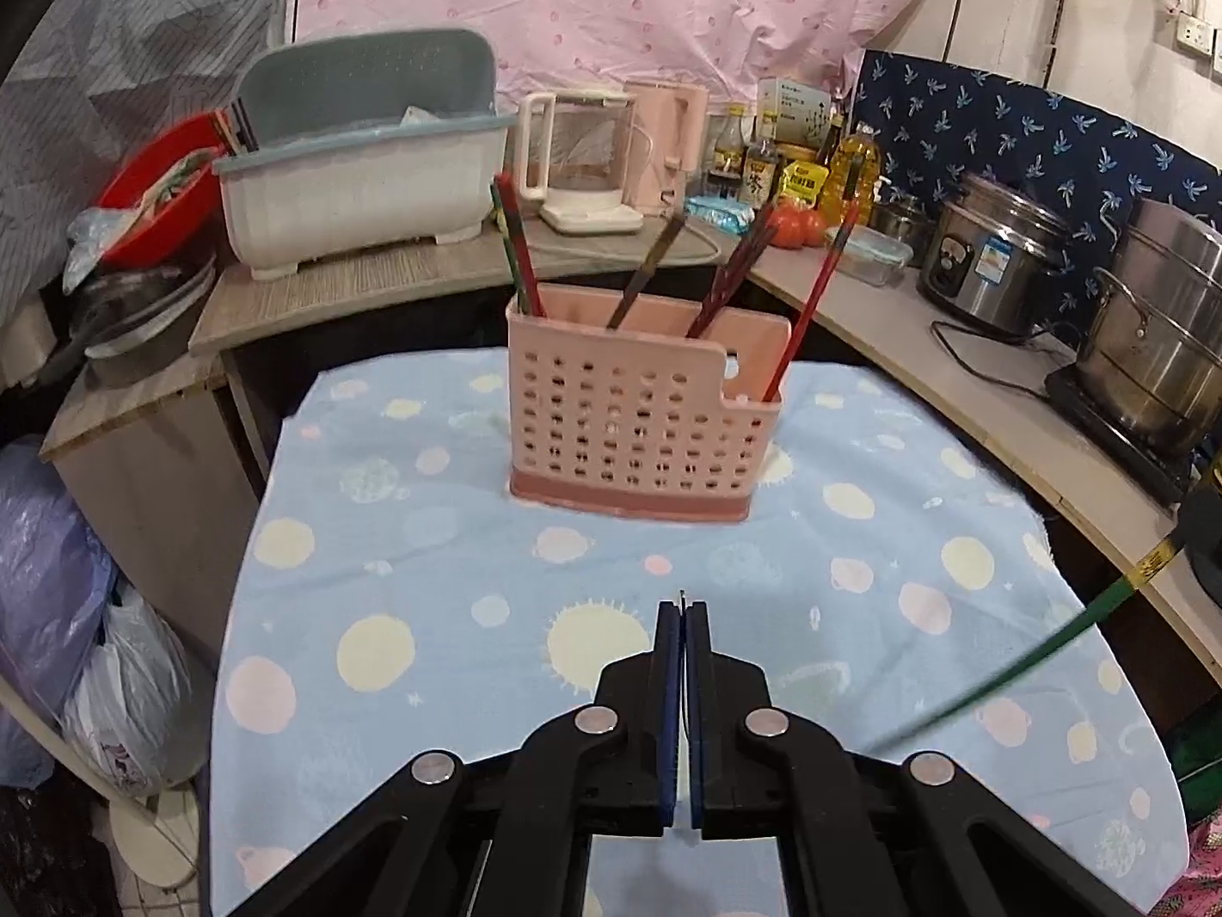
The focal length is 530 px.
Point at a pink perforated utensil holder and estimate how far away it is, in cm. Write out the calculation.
Pixel: (631, 422)
Edge pixels: (509, 390), (775, 424)
Size in the image = √((775 - 509)² + (424 - 390)²) = 268 px
Actual size ≈ 17.9 cm
Depth = focal length × actual size / size in the image = 530 × 17.9 / 268 = 35.4 cm
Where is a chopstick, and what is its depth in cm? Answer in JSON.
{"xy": [627, 298], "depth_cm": 27.9}
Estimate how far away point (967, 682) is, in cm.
31.8
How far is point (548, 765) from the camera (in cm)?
6.6
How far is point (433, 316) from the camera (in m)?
0.578
